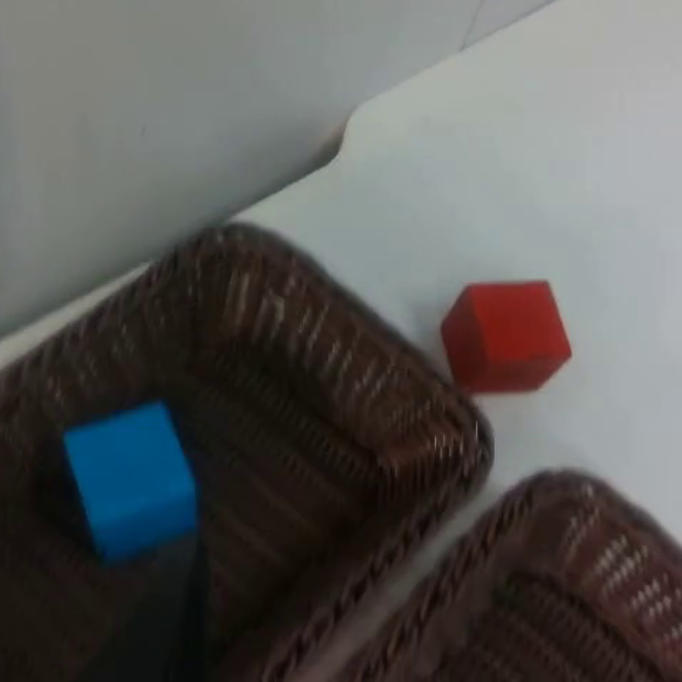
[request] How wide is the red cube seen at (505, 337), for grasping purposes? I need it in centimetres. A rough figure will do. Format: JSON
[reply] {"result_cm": 7}
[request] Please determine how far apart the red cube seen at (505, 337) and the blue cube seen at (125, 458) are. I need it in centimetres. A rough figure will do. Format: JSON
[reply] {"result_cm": 22}
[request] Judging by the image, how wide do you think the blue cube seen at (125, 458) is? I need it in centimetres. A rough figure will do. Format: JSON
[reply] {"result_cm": 5}
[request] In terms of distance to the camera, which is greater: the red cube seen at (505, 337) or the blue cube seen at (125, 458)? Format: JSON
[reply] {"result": "red cube"}
